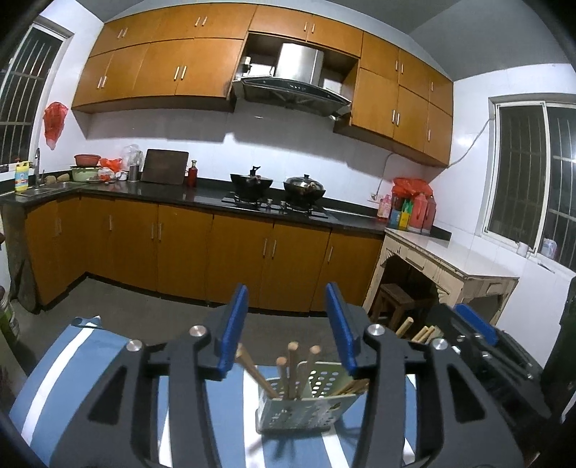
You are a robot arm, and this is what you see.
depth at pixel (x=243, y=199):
1.53m
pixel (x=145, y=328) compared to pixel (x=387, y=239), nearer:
Pixel (x=145, y=328)
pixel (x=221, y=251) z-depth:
1.37m
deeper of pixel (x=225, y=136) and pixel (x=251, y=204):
Pixel (x=225, y=136)
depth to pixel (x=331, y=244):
1.46m
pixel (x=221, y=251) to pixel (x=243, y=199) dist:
0.40m
